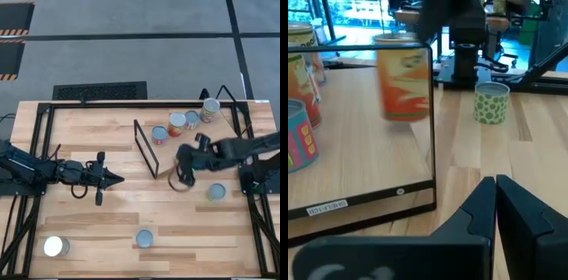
<question>How far is it from the spot at pixel [485, 171] over to the green-dotted can near [491, 103] in cm?</question>
<answer>14.1</answer>
<question>Is the green-dotted can near [491, 103] less than 100 centimeters away from where the picture was taken?</question>
<answer>yes</answer>
<question>Say how far the spot at pixel [510, 253] is from the spot at pixel [310, 225]. [cm]</question>
<answer>25.5</answer>
<question>Distance of the spot at pixel [542, 219] from camera < 3 centimeters?</question>
<answer>no</answer>
<question>Give me the range from the camera to the spot at pixel [510, 253]. [cm]</question>
<answer>7.8</answer>
